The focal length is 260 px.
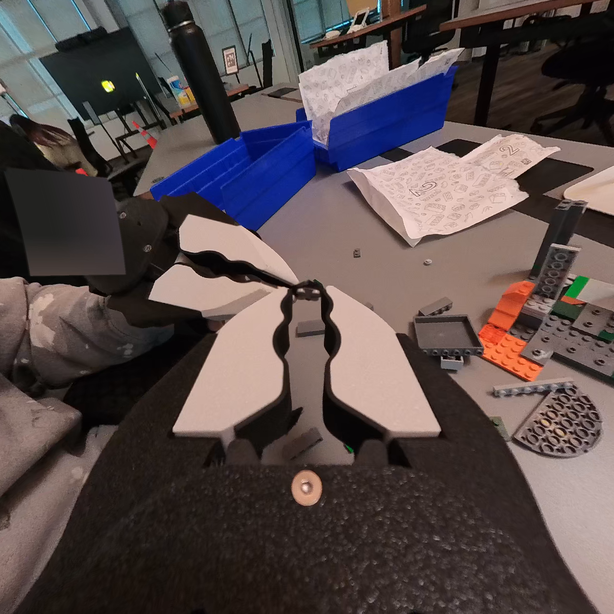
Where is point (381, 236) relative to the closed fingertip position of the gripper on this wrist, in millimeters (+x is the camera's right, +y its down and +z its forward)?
(108, -94, 230)

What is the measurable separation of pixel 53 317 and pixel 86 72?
6.643m

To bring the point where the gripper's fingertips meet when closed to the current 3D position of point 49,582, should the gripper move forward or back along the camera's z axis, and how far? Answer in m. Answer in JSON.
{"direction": "back", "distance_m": 0.102}

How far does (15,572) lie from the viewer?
0.530 feet

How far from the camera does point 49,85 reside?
4429 mm

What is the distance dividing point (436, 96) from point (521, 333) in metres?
0.551

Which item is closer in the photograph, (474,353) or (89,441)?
(474,353)

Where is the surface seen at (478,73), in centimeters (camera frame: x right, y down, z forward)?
(225.8, -307.9, 339.0)

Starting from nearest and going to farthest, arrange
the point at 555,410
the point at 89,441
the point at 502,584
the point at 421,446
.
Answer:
the point at 502,584 → the point at 421,446 → the point at 555,410 → the point at 89,441

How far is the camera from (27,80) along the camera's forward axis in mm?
4291

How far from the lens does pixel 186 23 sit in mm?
618

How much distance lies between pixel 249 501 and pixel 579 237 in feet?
1.314

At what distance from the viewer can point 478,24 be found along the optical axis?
4.864 ft

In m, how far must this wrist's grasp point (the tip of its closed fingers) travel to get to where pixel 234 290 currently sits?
0.043

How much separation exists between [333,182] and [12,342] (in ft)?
1.779

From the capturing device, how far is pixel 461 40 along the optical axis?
157.1cm

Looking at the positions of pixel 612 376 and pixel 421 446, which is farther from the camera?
pixel 612 376

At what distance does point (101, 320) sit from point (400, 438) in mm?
312

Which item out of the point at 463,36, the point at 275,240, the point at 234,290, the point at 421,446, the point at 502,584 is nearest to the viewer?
the point at 502,584

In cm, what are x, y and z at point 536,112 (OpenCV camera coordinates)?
(191.1, -162.1, 214.2)

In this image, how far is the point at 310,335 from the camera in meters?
0.284

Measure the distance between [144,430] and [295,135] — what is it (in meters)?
0.554

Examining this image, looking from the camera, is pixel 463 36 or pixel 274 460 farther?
pixel 463 36

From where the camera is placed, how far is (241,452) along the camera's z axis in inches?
2.28

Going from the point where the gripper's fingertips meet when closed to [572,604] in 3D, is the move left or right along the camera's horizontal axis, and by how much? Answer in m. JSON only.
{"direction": "right", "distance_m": 0.041}

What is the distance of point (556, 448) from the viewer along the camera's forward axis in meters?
0.167

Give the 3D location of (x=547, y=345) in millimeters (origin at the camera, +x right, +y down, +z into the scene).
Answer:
(193, 31, 207)
